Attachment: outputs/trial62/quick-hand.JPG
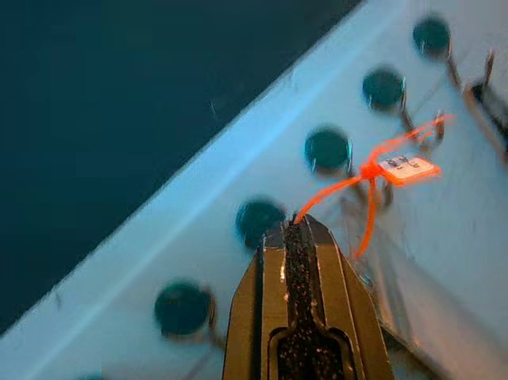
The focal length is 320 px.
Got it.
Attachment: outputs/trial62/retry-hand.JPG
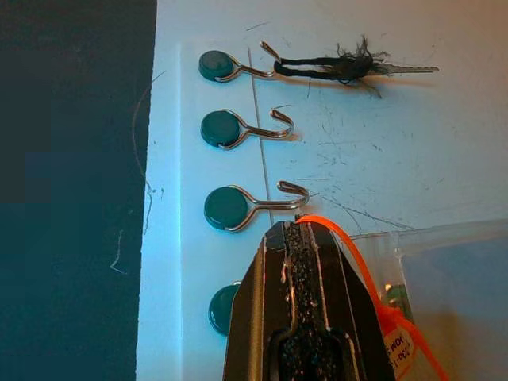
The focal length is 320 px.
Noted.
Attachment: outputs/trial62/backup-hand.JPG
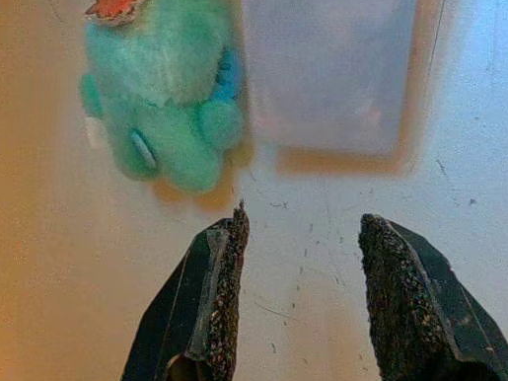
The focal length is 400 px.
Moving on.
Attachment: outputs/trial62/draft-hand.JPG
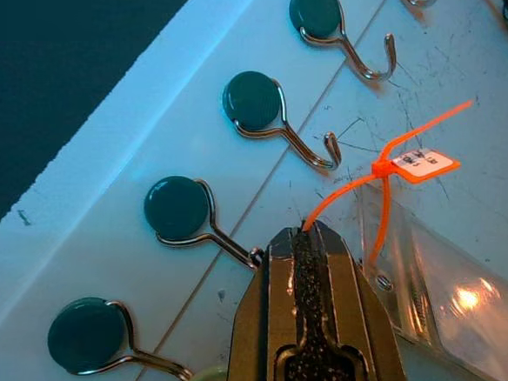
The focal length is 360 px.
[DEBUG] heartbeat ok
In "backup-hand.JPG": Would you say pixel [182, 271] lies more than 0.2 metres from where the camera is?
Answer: No
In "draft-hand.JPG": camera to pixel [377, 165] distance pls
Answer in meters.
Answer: ~0.103 metres
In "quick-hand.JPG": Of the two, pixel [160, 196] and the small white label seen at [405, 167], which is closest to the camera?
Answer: The small white label seen at [405, 167]
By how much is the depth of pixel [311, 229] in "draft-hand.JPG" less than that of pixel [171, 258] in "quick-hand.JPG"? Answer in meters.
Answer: 0.023 metres
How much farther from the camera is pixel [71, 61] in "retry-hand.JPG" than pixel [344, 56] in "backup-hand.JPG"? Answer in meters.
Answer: 0.036 metres
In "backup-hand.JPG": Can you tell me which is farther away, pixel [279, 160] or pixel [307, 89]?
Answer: Pixel [279, 160]
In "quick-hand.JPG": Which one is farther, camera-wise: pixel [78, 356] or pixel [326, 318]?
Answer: Pixel [78, 356]
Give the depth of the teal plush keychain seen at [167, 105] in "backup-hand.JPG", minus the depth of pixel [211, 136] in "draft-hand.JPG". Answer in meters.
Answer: 0.036 metres
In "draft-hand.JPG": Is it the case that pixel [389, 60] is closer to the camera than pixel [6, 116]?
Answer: No
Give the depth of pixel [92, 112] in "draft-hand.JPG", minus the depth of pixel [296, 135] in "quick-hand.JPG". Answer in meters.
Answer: -0.029 metres
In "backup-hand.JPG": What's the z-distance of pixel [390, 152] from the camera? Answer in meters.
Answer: ~0.141 metres
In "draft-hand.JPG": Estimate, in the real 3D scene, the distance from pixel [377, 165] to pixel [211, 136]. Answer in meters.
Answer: ~0.053 metres
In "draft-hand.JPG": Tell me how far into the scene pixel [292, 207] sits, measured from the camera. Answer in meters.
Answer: ~0.123 metres
